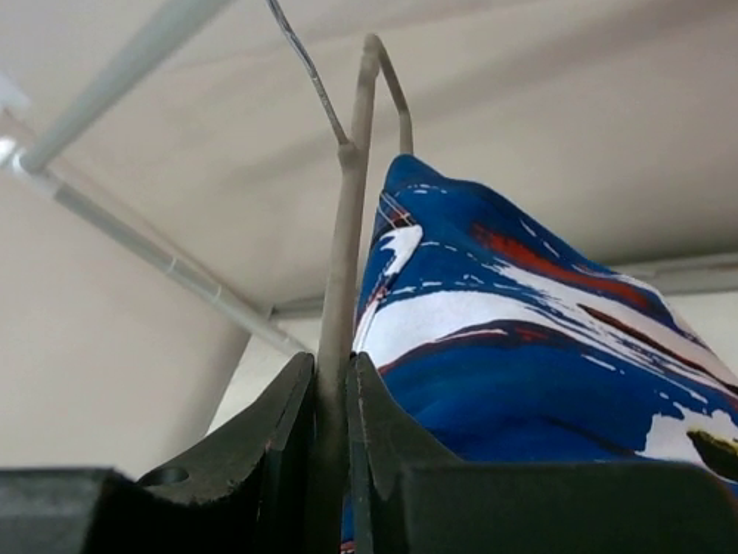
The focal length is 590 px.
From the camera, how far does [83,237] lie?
88.9 centimetres

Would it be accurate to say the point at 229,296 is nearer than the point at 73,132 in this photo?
No

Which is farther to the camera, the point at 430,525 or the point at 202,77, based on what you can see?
the point at 202,77

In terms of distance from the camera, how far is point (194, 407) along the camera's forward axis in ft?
3.392

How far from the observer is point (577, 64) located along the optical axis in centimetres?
47.1

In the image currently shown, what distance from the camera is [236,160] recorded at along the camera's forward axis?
2.403ft

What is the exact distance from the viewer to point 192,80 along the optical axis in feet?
2.059

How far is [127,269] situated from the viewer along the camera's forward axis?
943 millimetres

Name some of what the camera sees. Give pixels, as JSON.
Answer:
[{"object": "hanger", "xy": [340, 225]}]

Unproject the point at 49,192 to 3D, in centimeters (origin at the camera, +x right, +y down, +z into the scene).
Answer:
(-29.9, -7.9, 53.7)

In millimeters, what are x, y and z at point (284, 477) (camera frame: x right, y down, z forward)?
(-10, 25, 71)

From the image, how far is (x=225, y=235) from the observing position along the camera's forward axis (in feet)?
3.004

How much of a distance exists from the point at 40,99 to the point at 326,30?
1.397ft

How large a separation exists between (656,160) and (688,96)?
73 mm

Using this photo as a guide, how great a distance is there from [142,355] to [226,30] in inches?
23.67

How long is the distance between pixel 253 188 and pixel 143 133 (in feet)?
0.503

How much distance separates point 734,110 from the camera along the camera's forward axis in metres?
0.460

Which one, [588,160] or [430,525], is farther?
[588,160]
